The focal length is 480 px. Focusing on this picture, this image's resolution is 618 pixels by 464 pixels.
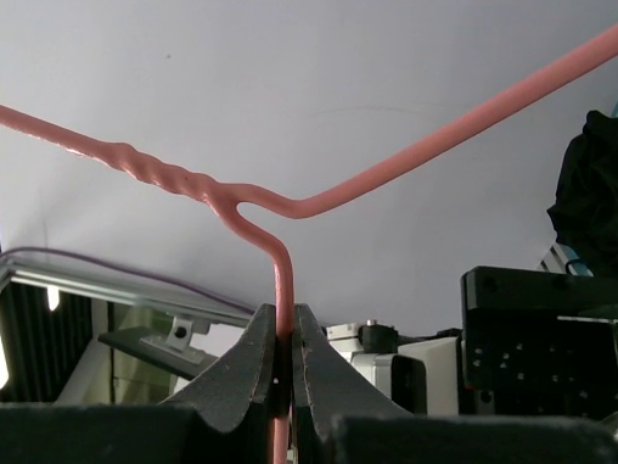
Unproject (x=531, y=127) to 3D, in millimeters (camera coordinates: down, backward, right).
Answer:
(-142, -656, 302)

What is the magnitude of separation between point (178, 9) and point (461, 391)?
22.48 inches

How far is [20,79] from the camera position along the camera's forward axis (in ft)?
2.186

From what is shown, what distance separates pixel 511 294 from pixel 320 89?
19.17 inches

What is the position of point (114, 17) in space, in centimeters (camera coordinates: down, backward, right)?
(-27.7, -61.4, -25.2)

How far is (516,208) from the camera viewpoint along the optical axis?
737 mm

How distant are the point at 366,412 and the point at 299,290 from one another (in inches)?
31.62

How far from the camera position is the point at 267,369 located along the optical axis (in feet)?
0.299

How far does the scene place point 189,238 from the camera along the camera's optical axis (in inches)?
31.92

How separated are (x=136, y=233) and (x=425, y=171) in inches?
19.14

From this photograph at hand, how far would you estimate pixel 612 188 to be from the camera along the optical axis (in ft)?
1.517

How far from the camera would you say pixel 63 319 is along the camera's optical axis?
3.837 m

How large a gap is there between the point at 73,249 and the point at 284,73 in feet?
1.627

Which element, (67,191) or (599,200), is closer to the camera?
(599,200)

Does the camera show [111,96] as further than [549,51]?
Yes

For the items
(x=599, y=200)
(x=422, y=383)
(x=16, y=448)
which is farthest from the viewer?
(x=599, y=200)

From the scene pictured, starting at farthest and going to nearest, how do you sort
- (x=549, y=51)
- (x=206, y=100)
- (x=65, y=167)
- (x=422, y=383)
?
(x=65, y=167) > (x=206, y=100) > (x=549, y=51) > (x=422, y=383)

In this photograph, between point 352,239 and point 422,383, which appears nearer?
point 422,383

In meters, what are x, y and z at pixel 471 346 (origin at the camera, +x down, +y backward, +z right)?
(0.056, -0.232, 0.079)

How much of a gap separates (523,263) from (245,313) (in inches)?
19.51

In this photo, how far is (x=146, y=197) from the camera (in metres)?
0.768

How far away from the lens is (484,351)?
0.231m

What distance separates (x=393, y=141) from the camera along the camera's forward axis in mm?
692
